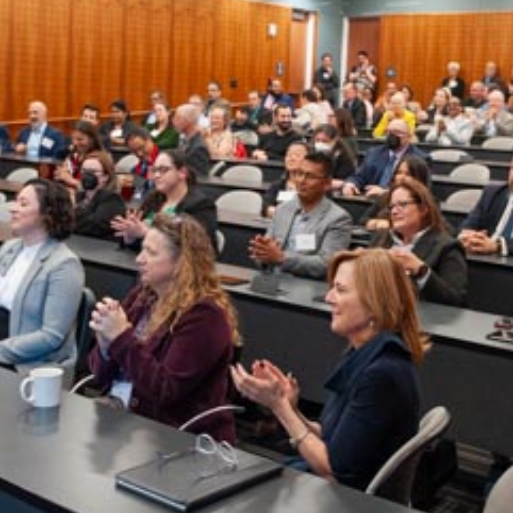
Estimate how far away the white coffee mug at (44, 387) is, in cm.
232.0
